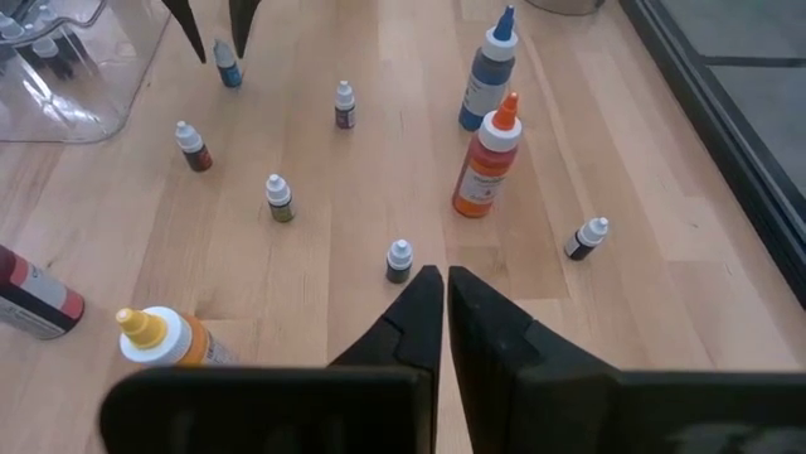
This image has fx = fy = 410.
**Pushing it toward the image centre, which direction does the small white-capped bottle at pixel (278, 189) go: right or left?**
Right

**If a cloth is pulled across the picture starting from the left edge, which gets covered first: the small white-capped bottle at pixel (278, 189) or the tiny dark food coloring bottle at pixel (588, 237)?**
The small white-capped bottle

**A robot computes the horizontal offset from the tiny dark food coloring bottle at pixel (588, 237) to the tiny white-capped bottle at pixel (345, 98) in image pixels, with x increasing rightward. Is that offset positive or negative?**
Negative

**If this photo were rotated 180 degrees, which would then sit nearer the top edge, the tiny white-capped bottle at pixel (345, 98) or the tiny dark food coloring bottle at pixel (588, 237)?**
The tiny dark food coloring bottle

